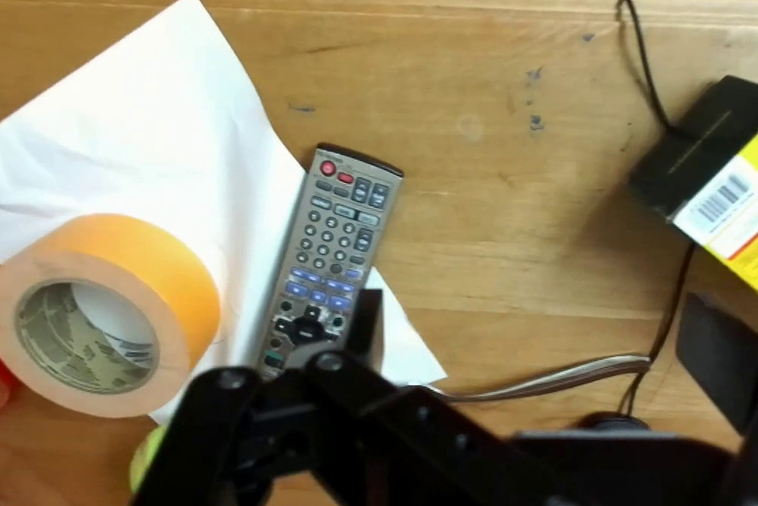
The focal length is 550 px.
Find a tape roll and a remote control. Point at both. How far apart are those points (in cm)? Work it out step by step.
Tape roll: at (102, 308), depth: about 35.5 cm
Remote control: at (352, 182), depth: about 31.1 cm
Offset across the image: about 18.3 cm
Depth offset = 35.5 - 31.1 = 4.4 cm
Straight-line distance = sqrt(offset across the image^2 + depth offset^2) = sqrt(18.3^2 + 4.4^2) = 18.8 cm
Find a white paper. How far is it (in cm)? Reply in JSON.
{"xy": [146, 143], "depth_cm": 31.3}
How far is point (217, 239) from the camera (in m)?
0.34
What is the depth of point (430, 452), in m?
0.08
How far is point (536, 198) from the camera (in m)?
0.33
